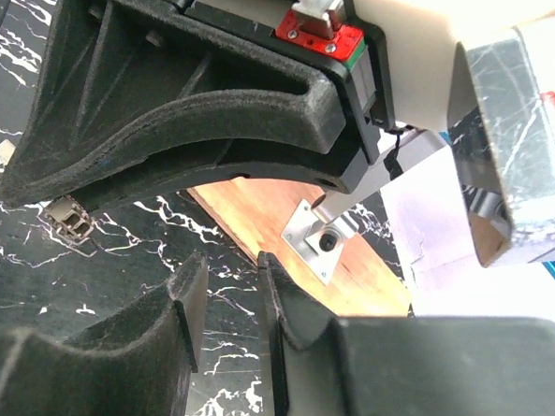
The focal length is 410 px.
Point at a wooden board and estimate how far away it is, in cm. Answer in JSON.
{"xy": [252, 204], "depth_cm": 54.7}
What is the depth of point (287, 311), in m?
0.087
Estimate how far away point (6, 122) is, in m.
0.390
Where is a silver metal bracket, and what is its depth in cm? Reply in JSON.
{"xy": [67, 215], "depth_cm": 13.6}
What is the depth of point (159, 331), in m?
0.082
